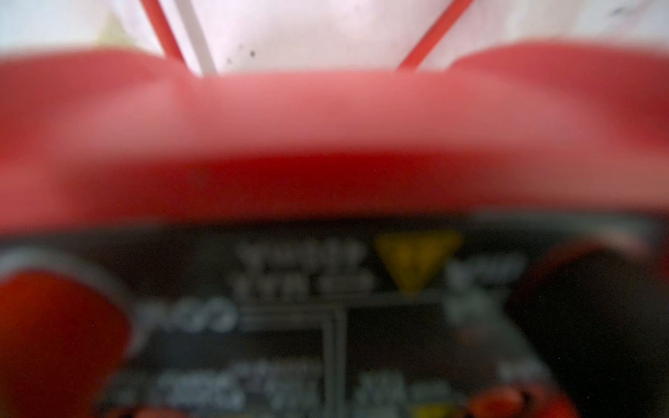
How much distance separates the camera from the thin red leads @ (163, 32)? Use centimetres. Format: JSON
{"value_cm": 5.6}

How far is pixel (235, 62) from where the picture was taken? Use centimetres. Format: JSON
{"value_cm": 5.9}

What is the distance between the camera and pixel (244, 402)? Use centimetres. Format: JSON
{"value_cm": 6.3}

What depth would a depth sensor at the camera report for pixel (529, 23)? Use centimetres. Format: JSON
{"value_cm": 5.6}

